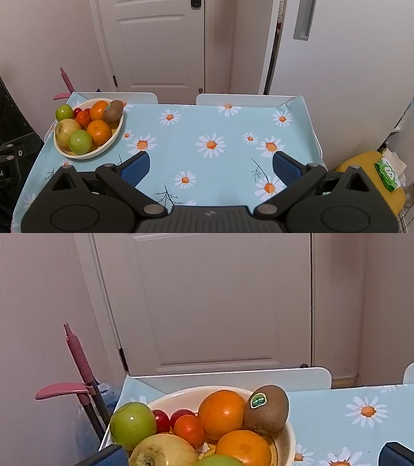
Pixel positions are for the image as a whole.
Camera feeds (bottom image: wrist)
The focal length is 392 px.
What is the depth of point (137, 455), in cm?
35.7
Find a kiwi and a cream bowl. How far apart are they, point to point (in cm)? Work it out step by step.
Kiwi: pixel (266, 410), depth ≈ 40.8 cm
Cream bowl: pixel (285, 461), depth ≈ 39.0 cm
Offset in the image plane ≈ 5.5 cm
Depth offset = 40.8 - 39.0 = 1.8 cm
Total distance = √(offset in the image plane² + depth offset²) = √(5.5² + 1.8²) = 5.8 cm
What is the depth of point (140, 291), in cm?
138.9
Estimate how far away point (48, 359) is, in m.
1.076
